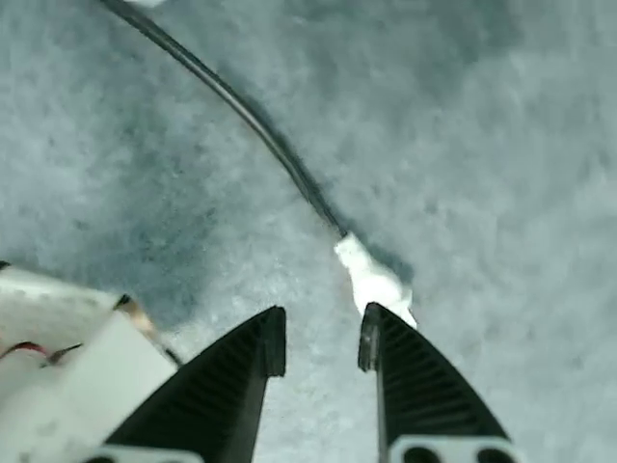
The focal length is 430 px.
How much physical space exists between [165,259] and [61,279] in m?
0.051

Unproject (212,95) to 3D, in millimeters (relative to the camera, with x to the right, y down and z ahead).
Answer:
(-40, -50, 162)

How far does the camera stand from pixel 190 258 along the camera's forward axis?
0.193 m

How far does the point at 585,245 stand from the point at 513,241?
0.096 feet

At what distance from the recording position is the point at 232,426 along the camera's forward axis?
83 mm

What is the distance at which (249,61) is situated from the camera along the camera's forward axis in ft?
0.512

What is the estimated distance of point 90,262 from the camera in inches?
7.70

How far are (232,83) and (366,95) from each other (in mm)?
49

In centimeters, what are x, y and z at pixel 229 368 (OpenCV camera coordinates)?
(-2.0, 3.1, 9.8)

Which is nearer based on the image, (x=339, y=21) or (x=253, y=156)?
(x=339, y=21)

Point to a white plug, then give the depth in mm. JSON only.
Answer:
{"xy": [374, 279], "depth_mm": 189}

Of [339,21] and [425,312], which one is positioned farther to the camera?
[425,312]

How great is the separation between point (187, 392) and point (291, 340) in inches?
4.87

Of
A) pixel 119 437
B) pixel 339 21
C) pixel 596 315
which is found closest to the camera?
pixel 119 437

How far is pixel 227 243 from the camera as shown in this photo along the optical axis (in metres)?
0.189

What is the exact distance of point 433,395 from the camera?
0.290 ft

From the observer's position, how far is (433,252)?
0.184m

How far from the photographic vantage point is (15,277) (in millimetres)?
189
